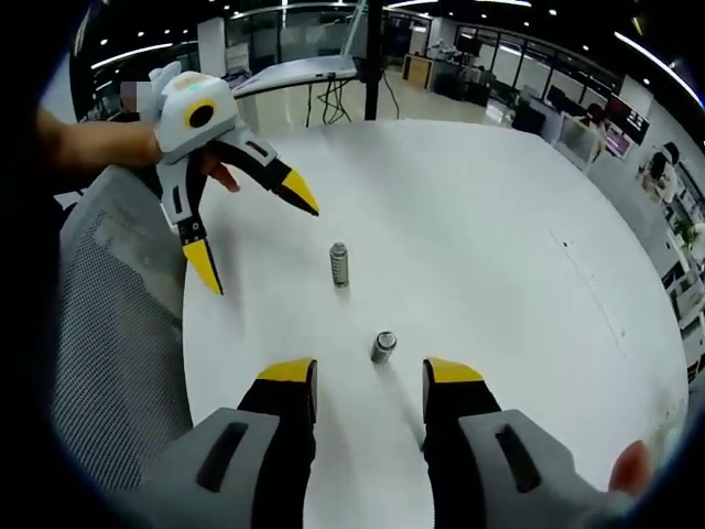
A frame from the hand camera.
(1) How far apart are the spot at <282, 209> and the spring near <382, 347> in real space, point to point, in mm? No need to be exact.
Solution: ~239 millimetres
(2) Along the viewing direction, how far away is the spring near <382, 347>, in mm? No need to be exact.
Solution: ~157 millimetres
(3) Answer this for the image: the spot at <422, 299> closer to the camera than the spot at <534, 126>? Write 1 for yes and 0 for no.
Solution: 1
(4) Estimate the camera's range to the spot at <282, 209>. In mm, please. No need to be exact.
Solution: ~310 millimetres
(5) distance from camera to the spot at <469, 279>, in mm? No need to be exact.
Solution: ~254 millimetres
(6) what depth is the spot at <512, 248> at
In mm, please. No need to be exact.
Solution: ~288 millimetres
